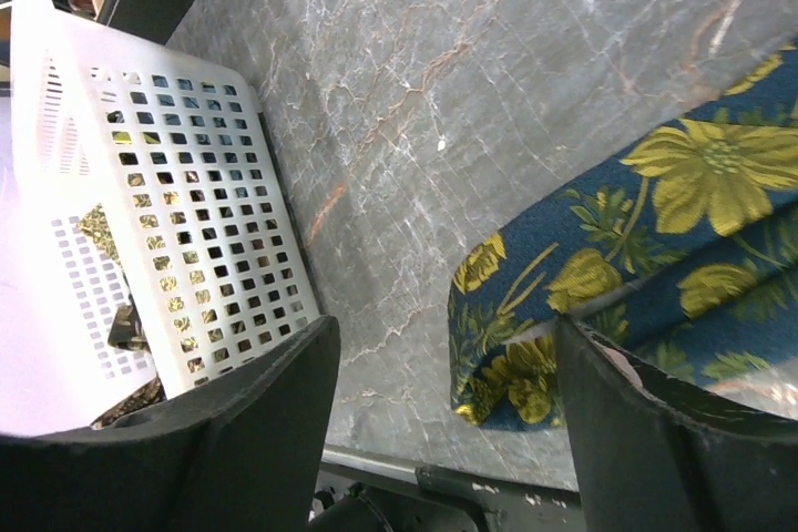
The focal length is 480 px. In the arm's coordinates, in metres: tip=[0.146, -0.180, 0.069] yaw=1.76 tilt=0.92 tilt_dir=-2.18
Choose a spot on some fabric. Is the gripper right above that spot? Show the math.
Fabric: at (745, 213)
Where the gripper would land: (513, 297)
Gap right in the image ≈ 0.068 m
Gap up in the image ≈ 0.037 m
Image right, in the arm's axes = (cos(yaw), sin(yaw)) = (cos(1.76), sin(1.76)) = (-0.188, 0.982)
Image up, in the arm's axes = (-sin(yaw), cos(yaw)) = (-0.982, -0.188)
Move = gap right × image right + gap up × image up = 0.068 × (-0.188, 0.982) + 0.037 × (-0.982, -0.188) = (-0.049, 0.060) m
Goal = tip + move = (0.146, -0.180) + (-0.049, 0.060) = (0.097, -0.120) m
Length of the move = √((-0.049)² + 0.060²) = 0.077 m
Lined up (within 0.02 m)? 0.077 ≥ 0.02, so no
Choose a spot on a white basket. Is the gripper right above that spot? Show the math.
White basket: at (109, 89)
Where the gripper would land: (513, 297)
Gap right in the image ≈ -0.182 m
Gap up in the image ≈ 0.079 m
Image right, in the arm's axes = (cos(yaw), sin(yaw)) = (cos(1.76), sin(1.76)) = (-0.188, 0.982)
Image up, in the arm's axes = (-sin(yaw), cos(yaw)) = (-0.982, -0.188)
Move = gap right × image right + gap up × image up = -0.182 × (-0.188, 0.982) + 0.079 × (-0.982, -0.188) = (-0.043, -0.194) m
Goal = tip + move = (0.146, -0.180) + (-0.043, -0.194) = (0.103, -0.374) m
Length of the move = √((-0.043)² + (-0.194)²) = 0.199 m
Lined up (within 0.02 m)? 0.199 ≥ 0.02, so no
